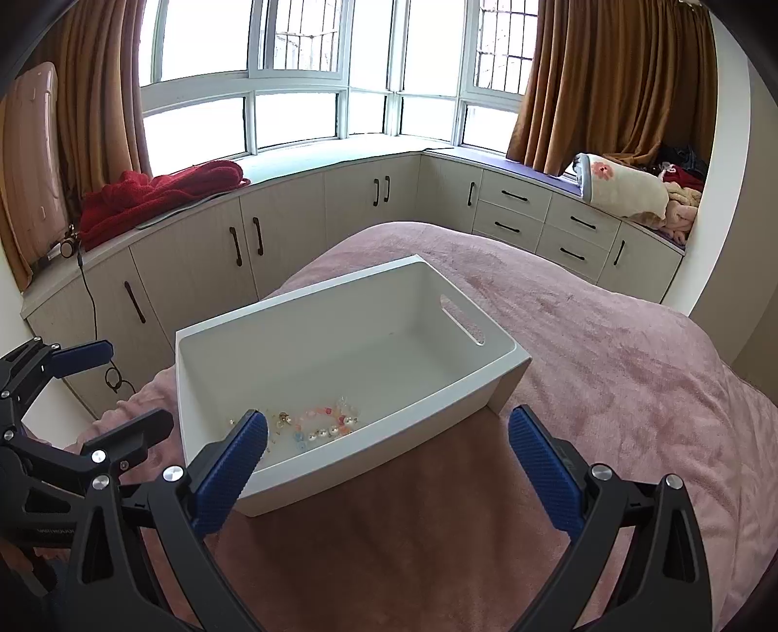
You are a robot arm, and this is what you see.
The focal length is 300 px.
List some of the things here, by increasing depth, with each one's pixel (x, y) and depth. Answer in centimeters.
beaded bracelet: [318, 425]; 29.1 cm
white plastic storage bin: [413, 357]; 36.8 cm
white cabinet: [196, 268]; 71.1 cm
white cabinet: [284, 223]; 92.3 cm
white cabinet: [358, 197]; 117.9 cm
white cabinet: [448, 195]; 145.6 cm

